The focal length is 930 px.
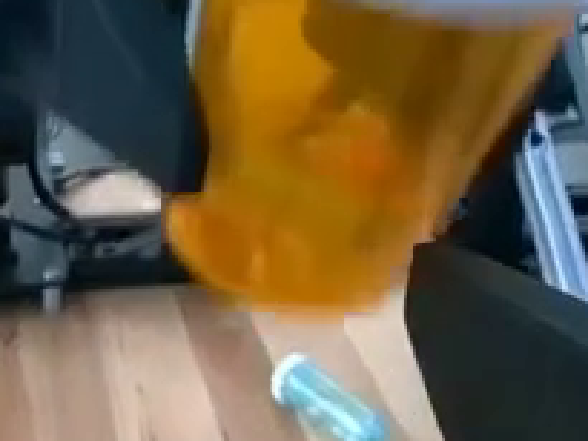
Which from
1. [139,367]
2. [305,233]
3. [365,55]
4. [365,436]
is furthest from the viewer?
[139,367]

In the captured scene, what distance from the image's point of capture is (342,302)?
12.3 cm

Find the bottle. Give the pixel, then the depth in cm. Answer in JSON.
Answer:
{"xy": [388, 32], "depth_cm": 9.0}

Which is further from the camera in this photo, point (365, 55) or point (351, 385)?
point (351, 385)

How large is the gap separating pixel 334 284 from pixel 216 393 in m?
0.440

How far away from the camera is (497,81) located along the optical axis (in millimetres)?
97

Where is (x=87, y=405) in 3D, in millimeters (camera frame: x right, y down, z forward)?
(-116, 104, 524)

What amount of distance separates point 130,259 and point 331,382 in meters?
0.174

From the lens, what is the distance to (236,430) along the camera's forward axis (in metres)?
0.519

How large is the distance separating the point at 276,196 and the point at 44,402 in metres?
0.445

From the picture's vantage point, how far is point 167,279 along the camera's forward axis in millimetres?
646

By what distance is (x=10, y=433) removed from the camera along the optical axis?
0.496 metres

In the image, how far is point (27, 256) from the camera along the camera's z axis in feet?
2.008

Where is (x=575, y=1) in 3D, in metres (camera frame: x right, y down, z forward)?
(0.024, -0.019, 0.086)

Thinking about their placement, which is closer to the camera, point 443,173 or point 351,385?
point 443,173

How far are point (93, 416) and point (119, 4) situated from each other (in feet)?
1.400

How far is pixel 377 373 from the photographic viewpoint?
582 millimetres

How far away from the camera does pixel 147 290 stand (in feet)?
2.096
